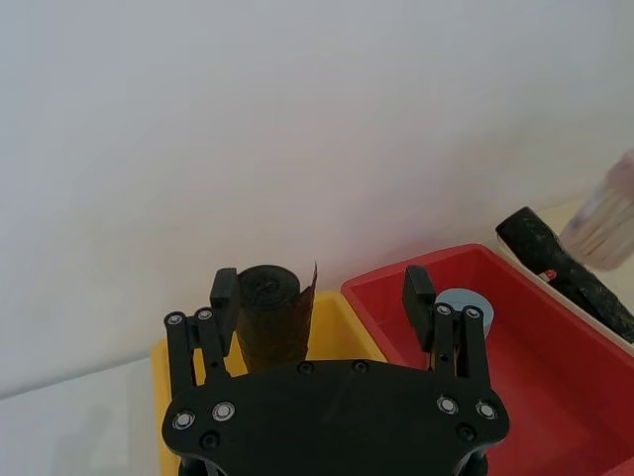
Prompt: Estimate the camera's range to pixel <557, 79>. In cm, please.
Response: It's roughly 43.4cm from the lens.

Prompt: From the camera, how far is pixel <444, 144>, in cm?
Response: Depth: 41.6cm.

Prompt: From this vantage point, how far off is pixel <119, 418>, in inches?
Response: Close to 14.6in.

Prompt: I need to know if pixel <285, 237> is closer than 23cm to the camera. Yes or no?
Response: No

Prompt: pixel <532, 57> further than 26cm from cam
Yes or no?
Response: Yes

